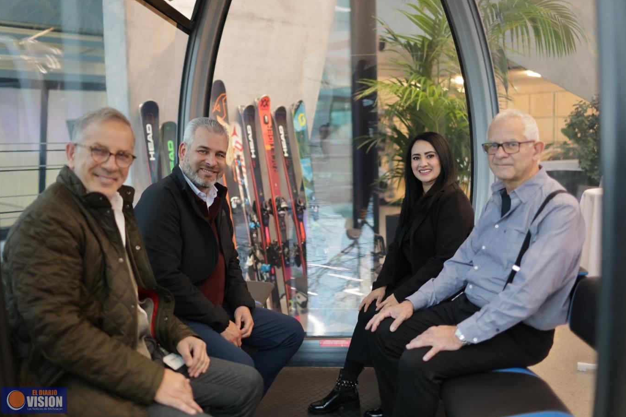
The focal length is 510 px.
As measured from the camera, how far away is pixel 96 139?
150cm

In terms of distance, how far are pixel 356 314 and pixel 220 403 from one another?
2107 millimetres

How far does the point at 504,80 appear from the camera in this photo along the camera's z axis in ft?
10.9

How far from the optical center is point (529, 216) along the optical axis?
1.83 metres

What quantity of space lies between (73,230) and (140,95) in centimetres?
218

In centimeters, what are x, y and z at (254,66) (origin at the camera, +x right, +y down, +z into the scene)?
(-43, -104, 372)

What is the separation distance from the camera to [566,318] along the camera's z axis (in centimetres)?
181

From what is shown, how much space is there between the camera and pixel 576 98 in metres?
3.26

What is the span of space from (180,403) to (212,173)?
105 cm

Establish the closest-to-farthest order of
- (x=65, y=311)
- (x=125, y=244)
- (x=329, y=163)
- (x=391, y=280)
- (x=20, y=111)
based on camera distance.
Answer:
(x=65, y=311), (x=125, y=244), (x=20, y=111), (x=391, y=280), (x=329, y=163)

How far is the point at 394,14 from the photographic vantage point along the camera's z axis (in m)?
3.49

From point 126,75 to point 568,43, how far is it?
9.23ft

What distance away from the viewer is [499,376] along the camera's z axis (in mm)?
1758

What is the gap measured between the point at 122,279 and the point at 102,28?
1942 millimetres

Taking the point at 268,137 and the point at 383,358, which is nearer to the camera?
the point at 383,358

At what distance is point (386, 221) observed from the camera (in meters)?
3.65

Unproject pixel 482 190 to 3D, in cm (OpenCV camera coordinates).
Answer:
(111, -12, 333)

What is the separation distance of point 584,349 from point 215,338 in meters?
2.44

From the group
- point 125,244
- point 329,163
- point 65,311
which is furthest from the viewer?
point 329,163

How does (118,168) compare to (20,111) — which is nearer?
(118,168)

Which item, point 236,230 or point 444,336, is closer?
point 444,336

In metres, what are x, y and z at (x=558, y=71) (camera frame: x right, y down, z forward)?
(1.59, -0.89, 3.29)

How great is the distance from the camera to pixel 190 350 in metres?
1.75
